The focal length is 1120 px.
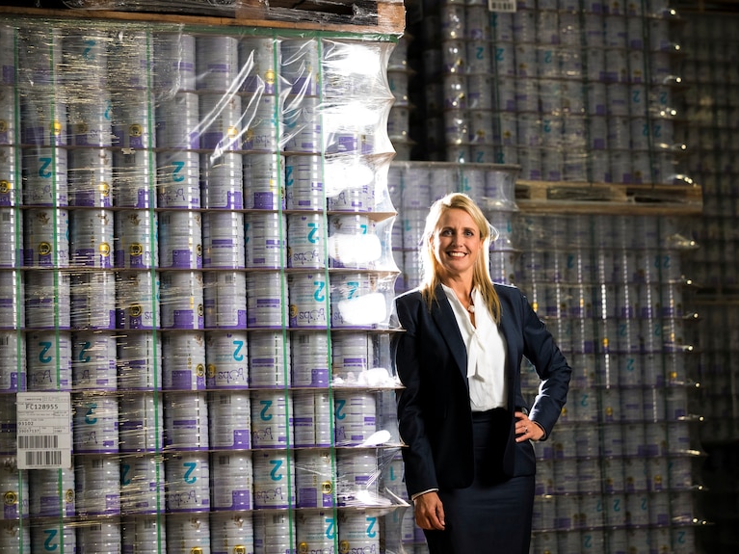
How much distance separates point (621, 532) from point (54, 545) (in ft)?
14.7

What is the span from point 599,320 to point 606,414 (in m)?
0.68

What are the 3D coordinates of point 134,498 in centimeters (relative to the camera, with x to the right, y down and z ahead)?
(-103, 97, 494)

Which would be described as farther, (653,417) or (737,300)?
(737,300)

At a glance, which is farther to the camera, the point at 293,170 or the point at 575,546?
the point at 575,546

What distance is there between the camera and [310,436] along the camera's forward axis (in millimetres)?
5108

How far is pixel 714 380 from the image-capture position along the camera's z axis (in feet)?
31.7

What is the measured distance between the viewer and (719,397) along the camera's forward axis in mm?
9627

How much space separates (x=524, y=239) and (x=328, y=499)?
3530 mm

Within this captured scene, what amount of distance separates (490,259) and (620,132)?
1688 millimetres

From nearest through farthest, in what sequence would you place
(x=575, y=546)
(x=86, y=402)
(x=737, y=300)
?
(x=86, y=402)
(x=575, y=546)
(x=737, y=300)

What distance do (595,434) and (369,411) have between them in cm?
329

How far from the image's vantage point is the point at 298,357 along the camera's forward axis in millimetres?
5164

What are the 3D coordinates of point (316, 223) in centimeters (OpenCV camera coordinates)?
(-25, -25, 524)

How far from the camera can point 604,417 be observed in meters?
8.07

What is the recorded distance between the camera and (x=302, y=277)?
519 cm

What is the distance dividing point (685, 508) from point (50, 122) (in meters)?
5.38

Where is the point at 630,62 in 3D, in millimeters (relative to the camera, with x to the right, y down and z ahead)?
(1991, -1638, 8551)

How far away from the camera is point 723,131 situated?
9.99 meters

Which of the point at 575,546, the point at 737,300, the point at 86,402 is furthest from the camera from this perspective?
the point at 737,300

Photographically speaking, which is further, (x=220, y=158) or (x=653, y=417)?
(x=653, y=417)

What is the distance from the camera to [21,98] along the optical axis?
5.06 meters

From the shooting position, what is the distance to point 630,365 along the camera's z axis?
8185 mm
